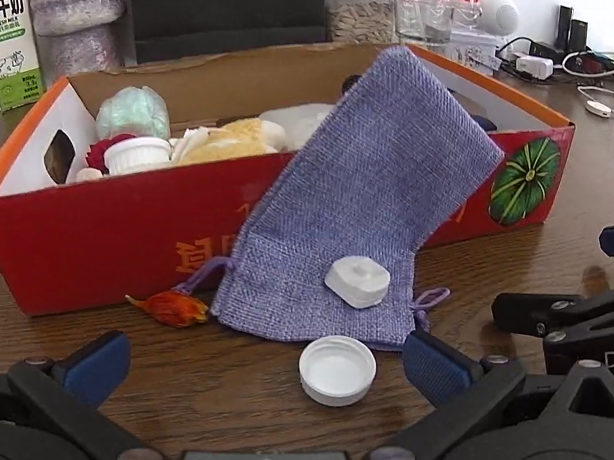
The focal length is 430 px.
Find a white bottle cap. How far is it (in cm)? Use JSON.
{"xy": [336, 370], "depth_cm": 16.0}
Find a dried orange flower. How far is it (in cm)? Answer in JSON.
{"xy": [173, 308], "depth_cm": 18.7}
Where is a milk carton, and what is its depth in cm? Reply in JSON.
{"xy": [9, 33], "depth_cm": 47.4}
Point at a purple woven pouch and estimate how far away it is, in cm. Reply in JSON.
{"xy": [363, 200], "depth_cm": 18.8}
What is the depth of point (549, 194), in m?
0.23
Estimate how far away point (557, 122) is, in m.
0.22
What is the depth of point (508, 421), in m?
0.08
